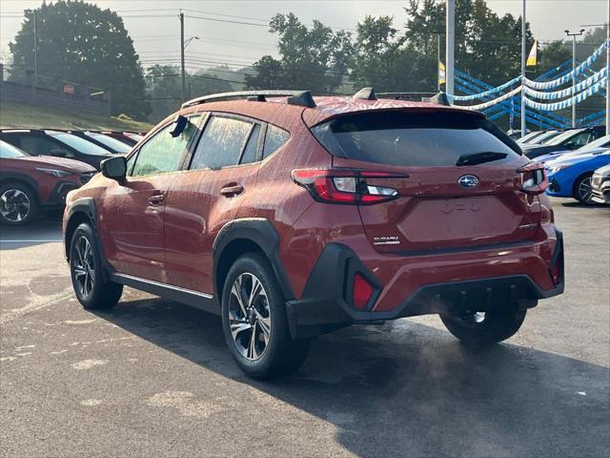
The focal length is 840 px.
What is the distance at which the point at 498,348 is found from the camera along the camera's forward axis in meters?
5.95

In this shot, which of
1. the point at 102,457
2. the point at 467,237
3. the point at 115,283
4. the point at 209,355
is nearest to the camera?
the point at 102,457

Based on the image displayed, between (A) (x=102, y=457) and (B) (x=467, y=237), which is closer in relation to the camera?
(A) (x=102, y=457)

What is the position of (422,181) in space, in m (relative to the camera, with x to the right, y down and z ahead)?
(0.65, -0.26, 4.64)

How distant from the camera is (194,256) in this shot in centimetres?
571

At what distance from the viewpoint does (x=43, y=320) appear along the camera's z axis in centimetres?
695

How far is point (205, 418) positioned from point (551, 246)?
7.59 ft

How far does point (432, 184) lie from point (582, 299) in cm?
356

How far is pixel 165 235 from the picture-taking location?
20.0ft

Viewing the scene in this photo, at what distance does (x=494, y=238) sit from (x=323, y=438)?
1540mm

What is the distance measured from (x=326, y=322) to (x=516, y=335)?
2.27 meters

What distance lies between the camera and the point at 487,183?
15.8 ft

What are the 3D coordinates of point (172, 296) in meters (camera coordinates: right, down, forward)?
(-0.97, 0.49, 6.13)

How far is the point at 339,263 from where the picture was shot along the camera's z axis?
4.54m

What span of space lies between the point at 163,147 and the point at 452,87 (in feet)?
59.1

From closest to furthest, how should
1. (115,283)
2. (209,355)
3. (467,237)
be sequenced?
1. (467,237)
2. (209,355)
3. (115,283)

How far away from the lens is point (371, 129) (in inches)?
192

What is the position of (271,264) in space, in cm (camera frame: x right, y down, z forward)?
(-20, 21, 497)

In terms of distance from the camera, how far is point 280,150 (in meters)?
5.12

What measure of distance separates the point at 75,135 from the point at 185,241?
503 inches

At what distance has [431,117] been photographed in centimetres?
507

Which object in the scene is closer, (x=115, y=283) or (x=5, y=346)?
(x=5, y=346)

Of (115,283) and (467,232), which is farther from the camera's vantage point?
(115,283)
